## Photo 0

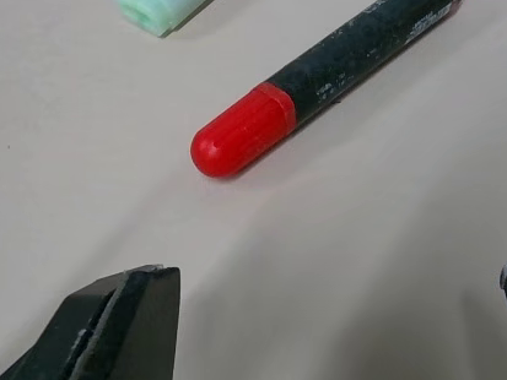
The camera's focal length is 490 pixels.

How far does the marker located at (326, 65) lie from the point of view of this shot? Approximately 15.4 centimeters.
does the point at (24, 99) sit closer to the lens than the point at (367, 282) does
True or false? False.
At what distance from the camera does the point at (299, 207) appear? Approximately 14.3 centimeters.
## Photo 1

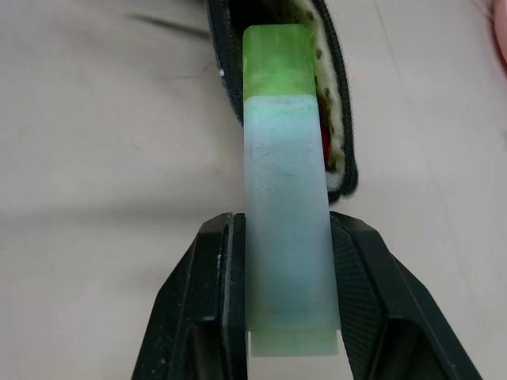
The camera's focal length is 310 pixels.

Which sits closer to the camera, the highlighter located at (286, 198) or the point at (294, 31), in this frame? The highlighter located at (286, 198).
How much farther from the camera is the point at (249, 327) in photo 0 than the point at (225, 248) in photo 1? 5.1 centimeters.
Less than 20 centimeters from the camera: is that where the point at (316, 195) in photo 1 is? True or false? True.
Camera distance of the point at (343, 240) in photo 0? Approximately 13.7 centimeters.
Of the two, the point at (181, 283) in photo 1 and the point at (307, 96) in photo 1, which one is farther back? The point at (307, 96) in photo 1.
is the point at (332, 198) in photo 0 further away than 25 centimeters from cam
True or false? False.
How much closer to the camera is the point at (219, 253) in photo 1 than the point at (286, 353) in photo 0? 5.0 centimeters.
